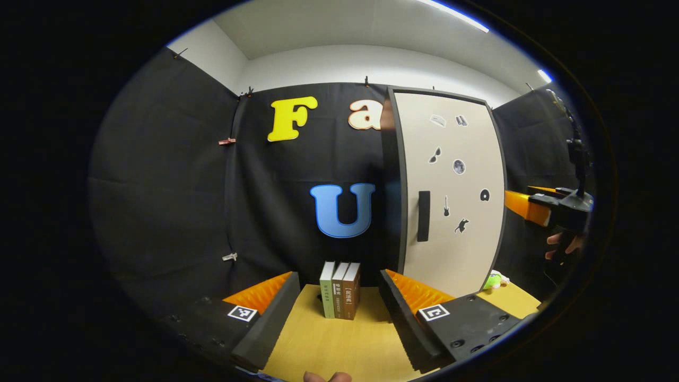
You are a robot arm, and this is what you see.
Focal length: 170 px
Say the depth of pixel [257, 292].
9.7 cm
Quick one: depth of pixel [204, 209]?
60.0 cm
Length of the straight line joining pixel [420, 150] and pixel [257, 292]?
46.4 cm
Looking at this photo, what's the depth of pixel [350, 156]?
86.3 cm
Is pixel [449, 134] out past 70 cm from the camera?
No
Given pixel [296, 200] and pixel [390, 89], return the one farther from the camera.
Pixel [296, 200]
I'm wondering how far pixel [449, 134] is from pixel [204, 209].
99.2 cm
